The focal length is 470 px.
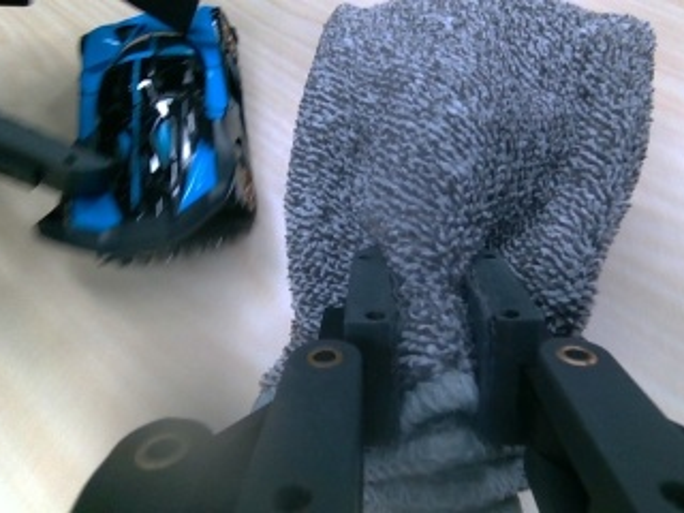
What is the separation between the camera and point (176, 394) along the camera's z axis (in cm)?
16.6

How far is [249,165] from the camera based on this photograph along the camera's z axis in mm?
195

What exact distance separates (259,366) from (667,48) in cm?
22.8

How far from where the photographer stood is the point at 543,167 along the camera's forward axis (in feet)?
0.285

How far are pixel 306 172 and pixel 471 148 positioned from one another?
1.39 inches

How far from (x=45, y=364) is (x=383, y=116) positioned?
159mm

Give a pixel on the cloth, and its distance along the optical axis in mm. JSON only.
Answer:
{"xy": [477, 137], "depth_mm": 84}

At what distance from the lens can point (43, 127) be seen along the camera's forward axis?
0.776ft

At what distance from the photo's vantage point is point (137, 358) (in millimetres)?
174

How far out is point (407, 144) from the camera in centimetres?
8.8

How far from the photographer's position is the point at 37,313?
19.0 cm

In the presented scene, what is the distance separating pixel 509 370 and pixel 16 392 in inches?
7.14

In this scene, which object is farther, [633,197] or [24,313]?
[24,313]

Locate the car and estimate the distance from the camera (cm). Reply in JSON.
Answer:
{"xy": [161, 118], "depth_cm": 18.2}

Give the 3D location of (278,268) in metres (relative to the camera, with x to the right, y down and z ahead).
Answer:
(-0.024, 0.004, 0.182)

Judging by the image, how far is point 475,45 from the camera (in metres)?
0.093

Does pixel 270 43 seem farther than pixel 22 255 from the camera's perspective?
Yes

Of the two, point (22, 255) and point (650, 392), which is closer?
point (650, 392)

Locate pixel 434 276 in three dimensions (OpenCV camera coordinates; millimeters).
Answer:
(17, 4, 81)
